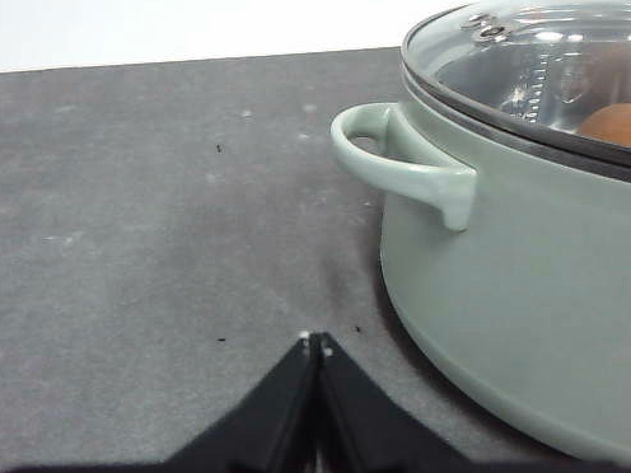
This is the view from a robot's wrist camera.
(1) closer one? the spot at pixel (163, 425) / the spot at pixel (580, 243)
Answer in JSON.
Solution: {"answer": "spot at pixel (580, 243)"}
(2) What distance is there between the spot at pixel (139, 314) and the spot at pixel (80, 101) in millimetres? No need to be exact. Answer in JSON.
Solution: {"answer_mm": 389}
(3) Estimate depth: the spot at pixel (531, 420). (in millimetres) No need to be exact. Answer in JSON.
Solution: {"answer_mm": 224}
